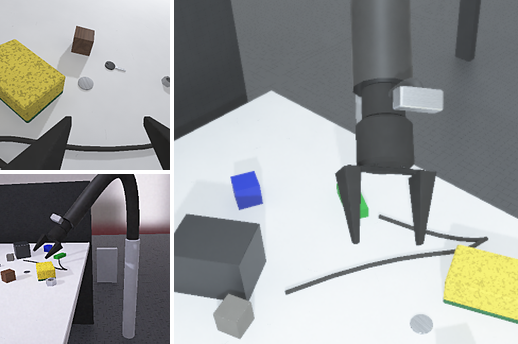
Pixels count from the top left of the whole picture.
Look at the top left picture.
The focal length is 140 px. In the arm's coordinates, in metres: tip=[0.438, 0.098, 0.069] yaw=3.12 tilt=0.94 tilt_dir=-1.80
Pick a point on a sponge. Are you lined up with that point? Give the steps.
Sponge: at (18, 78)
Spot straight below the gripper: (95, 136)
Gap right in the picture ≈ -0.101 m
Gap up in the picture ≈ 0.044 m
Picture right, in the arm's axes = (cos(yaw), sin(yaw)) = (cos(3.12), sin(3.12)) = (-1.000, 0.022)
Picture up, in the arm's axes = (-sin(yaw), cos(yaw)) = (-0.022, -1.000)
Move = gap right · picture right + gap up · picture up = -0.101 · (-1.000, 0.022) + 0.044 · (-0.022, -1.000) = (0.100, -0.046) m
Target = tip + move = (0.438, 0.098) + (0.100, -0.046) = (0.538, 0.052) m
Distance to move = √(0.100² + (-0.046)²) = 0.110 m
Lined up (within 0.02 m)? 0.110 ≥ 0.02, so no
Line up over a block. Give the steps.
Block: at (83, 41)
Spot straight below the gripper: (95, 136)
Gap right in the picture ≈ -0.032 m
Gap up in the picture ≈ 0.149 m
Picture right, in the arm's axes = (cos(yaw), sin(yaw)) = (cos(3.12), sin(3.12)) = (-1.000, 0.022)
Picture up, in the arm's axes = (-sin(yaw), cos(yaw)) = (-0.022, -1.000)
Move = gap right · picture right + gap up · picture up = -0.032 · (-1.000, 0.022) + 0.149 · (-0.022, -1.000) = (0.029, -0.150) m
Target = tip + move = (0.438, 0.098) + (0.029, -0.150) = (0.467, -0.052) m
Distance to move = √(0.029² + (-0.150)²) = 0.153 m
Lined up before moving (within 0.02 m)? 0.153 ≥ 0.02, so no
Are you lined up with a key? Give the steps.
Key: at (112, 66)
Spot straight below the gripper: (95, 136)
Gap right in the picture ≈ 0.033 m
Gap up in the picture ≈ 0.131 m
Picture right, in the arm's axes = (cos(yaw), sin(yaw)) = (cos(3.12), sin(3.12)) = (-1.000, 0.022)
Picture up, in the arm's axes = (-sin(yaw), cos(yaw)) = (-0.022, -1.000)
Move = gap right · picture right + gap up · picture up = 0.033 · (-1.000, 0.022) + 0.131 · (-0.022, -1.000) = (-0.036, -0.130) m
Target = tip + move = (0.438, 0.098) + (-0.036, -0.130) = (0.402, -0.032) m
Distance to move = √((-0.036)² + (-0.130)²) = 0.135 m
Lined up (within 0.02 m)? 0.135 ≥ 0.02, so no
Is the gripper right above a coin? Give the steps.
Coin: at (85, 83)
Spot straight below the gripper: (95, 136)
Gap right in the picture ≈ -0.017 m
Gap up in the picture ≈ 0.080 m
Picture right, in the arm's axes = (cos(yaw), sin(yaw)) = (cos(3.12), sin(3.12)) = (-1.000, 0.022)
Picture up, in the arm's axes = (-sin(yaw), cos(yaw)) = (-0.022, -1.000)
Move = gap right · picture right + gap up · picture up = -0.017 · (-1.000, 0.022) + 0.080 · (-0.022, -1.000) = (0.015, -0.080) m
Target = tip + move = (0.438, 0.098) + (0.015, -0.080) = (0.453, 0.018) m
Distance to move = √(0.015² + (-0.080)²) = 0.081 m
Lined up (within 0.02 m)? 0.081 ≥ 0.02, so no
